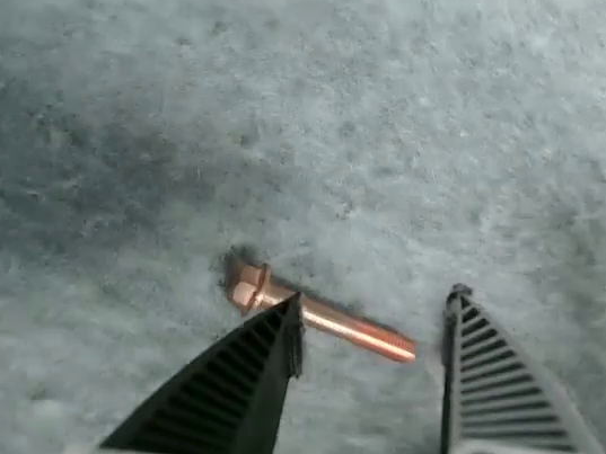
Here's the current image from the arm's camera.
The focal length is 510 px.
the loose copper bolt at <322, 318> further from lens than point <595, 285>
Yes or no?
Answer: No.
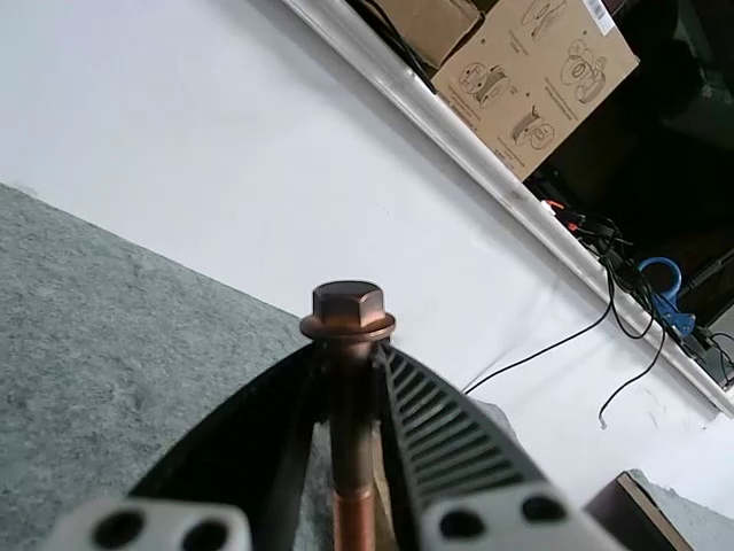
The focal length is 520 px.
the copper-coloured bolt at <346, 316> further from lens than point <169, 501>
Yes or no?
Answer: Yes.
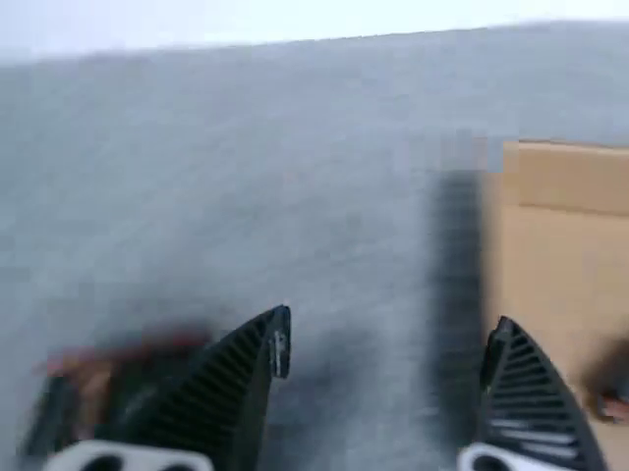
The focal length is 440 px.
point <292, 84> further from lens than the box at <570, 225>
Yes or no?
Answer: Yes.
